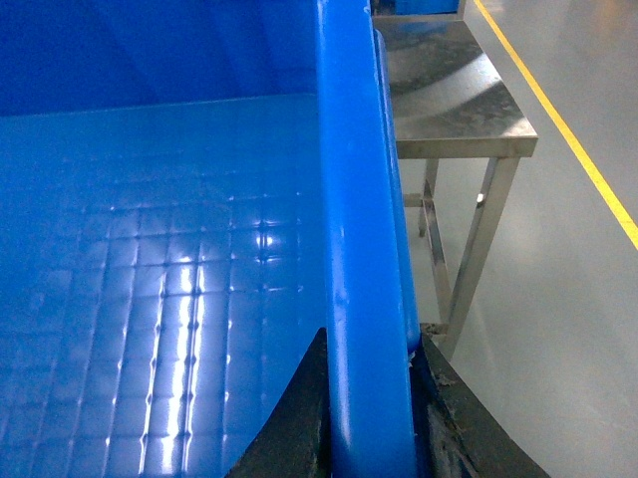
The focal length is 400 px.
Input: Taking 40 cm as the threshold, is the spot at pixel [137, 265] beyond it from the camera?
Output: No.
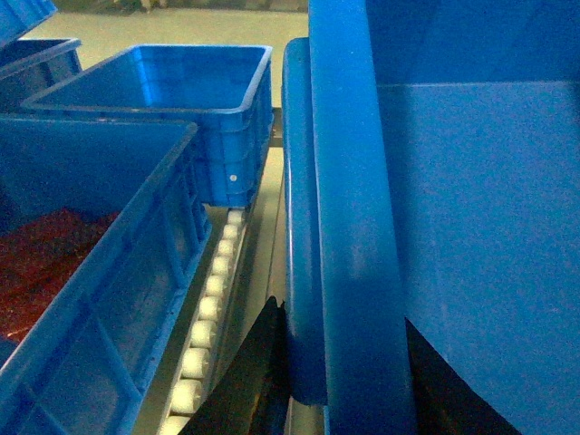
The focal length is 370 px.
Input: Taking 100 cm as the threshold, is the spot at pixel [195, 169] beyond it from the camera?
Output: No.
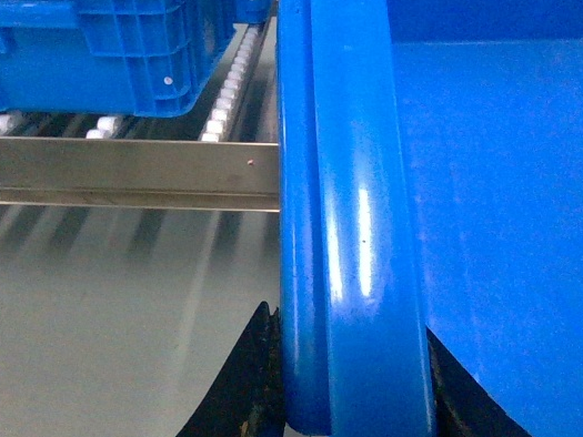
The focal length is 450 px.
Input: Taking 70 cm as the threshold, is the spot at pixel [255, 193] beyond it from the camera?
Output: No.
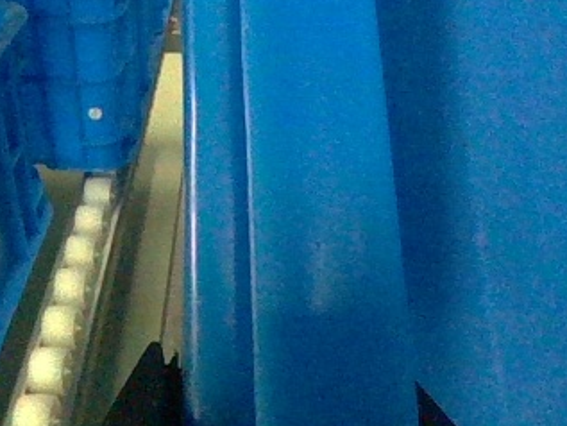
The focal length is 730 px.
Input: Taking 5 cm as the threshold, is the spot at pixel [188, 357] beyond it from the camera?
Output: Yes.
